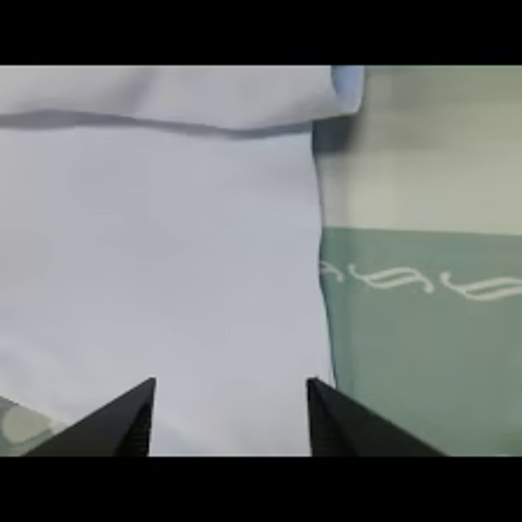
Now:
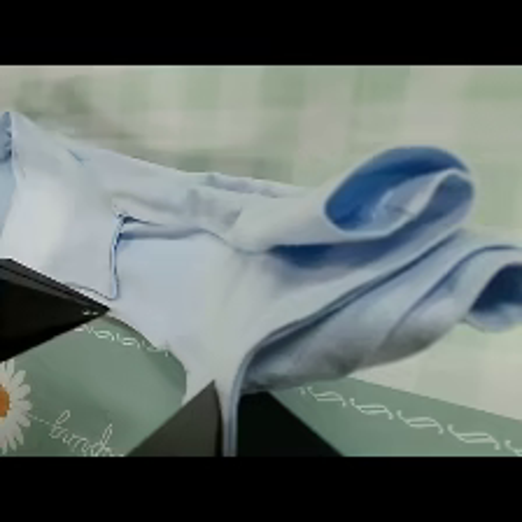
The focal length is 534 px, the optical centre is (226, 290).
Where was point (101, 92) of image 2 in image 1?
out of view
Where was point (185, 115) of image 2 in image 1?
out of view
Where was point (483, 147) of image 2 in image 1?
out of view
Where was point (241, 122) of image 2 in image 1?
out of view
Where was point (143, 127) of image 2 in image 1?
out of view
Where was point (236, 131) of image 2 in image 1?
out of view
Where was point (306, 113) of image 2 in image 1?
out of view
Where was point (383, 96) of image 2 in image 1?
out of view
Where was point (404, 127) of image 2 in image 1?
out of view
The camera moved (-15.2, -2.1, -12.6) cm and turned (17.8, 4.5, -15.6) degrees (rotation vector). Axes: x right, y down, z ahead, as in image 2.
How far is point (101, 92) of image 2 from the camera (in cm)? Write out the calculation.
In image 1: out of view, so can't triangulate
Depth ≈ 50.7 cm
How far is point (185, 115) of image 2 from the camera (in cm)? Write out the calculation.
In image 1: out of view, so can't triangulate
Depth ≈ 45.7 cm
